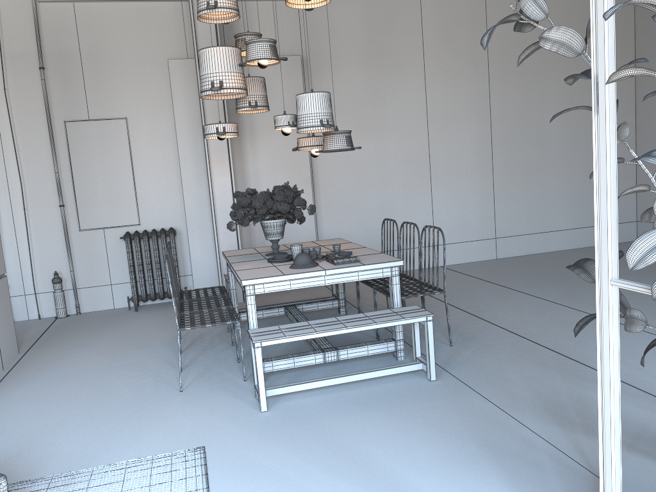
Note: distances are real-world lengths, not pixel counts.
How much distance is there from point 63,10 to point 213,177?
8.66 feet

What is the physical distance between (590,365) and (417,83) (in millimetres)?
5012

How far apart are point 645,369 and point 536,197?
5.07 meters

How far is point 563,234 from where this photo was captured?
876 cm

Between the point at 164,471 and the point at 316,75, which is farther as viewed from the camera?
the point at 316,75

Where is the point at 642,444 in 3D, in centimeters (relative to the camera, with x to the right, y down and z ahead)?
(160, 101, 290)

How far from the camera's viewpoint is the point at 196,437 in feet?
11.1

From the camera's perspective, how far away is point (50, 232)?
22.7 feet

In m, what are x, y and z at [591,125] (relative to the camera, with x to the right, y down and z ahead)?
(4.03, -1.83, 8.68)

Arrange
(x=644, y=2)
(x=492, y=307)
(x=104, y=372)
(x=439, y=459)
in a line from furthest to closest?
(x=492, y=307), (x=104, y=372), (x=439, y=459), (x=644, y=2)

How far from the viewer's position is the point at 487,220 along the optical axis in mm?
8402

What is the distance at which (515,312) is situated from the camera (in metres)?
5.51

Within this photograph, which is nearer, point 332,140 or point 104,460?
point 104,460

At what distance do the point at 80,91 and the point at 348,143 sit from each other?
12.6 feet

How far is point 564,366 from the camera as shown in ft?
13.3

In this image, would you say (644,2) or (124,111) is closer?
(644,2)

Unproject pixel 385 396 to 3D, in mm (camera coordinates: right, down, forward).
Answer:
(379, 998, 3759)

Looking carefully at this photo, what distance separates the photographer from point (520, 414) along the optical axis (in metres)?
3.35

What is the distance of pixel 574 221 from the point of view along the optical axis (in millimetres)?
8784

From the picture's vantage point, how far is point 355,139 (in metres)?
7.76

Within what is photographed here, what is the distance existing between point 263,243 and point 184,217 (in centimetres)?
107

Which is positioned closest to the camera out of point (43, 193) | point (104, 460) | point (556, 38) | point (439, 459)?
point (556, 38)

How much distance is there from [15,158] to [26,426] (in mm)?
4103
